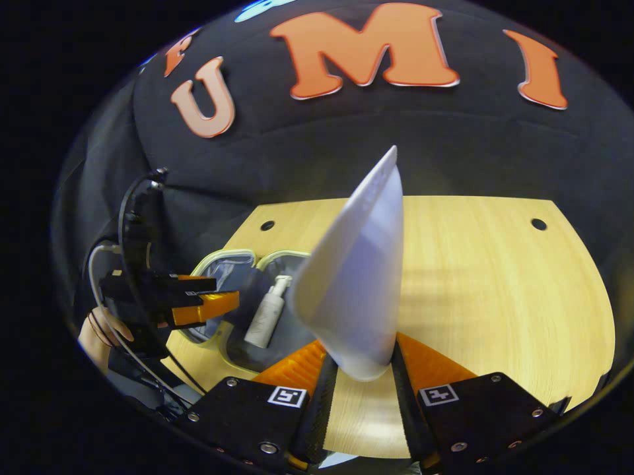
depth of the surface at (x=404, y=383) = 7.0 cm
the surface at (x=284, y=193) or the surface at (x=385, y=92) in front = The surface at (x=385, y=92)
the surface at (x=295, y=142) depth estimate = 50.8 cm
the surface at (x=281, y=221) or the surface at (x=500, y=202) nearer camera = The surface at (x=500, y=202)
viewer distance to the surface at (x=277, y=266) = 48.9 cm
